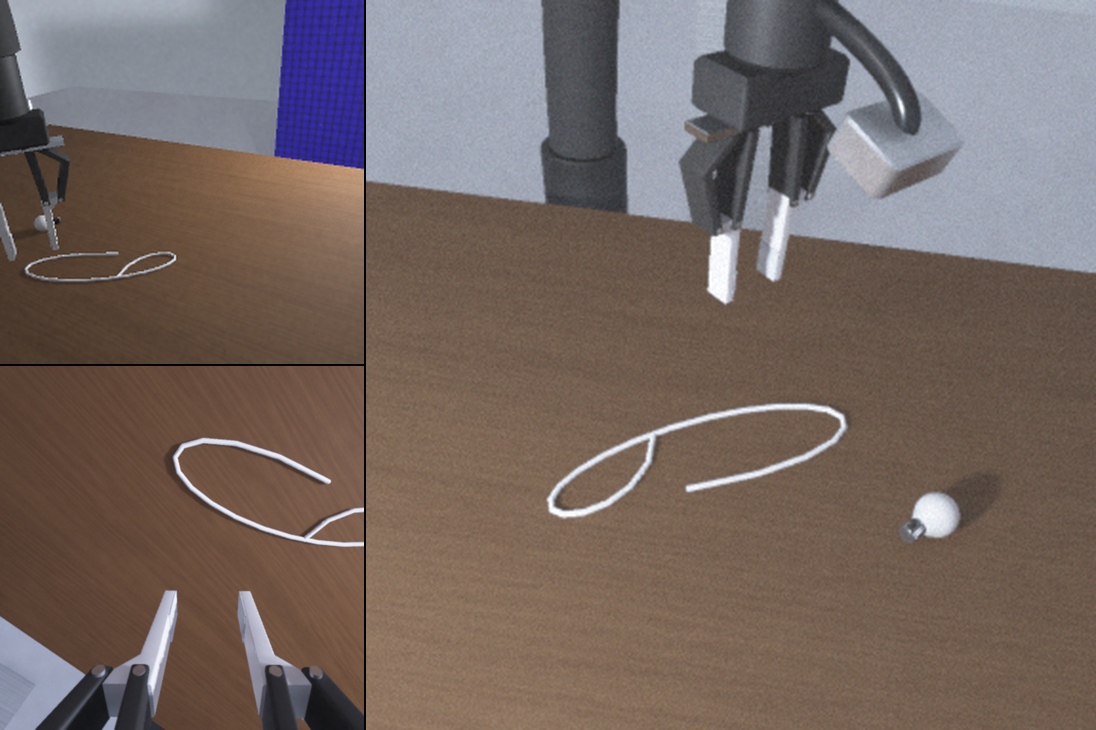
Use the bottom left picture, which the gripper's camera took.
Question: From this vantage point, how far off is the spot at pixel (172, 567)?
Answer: 9.1 inches

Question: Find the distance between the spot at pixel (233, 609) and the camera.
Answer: 9.6 inches

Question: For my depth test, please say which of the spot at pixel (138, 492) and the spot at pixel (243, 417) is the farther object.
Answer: The spot at pixel (138, 492)

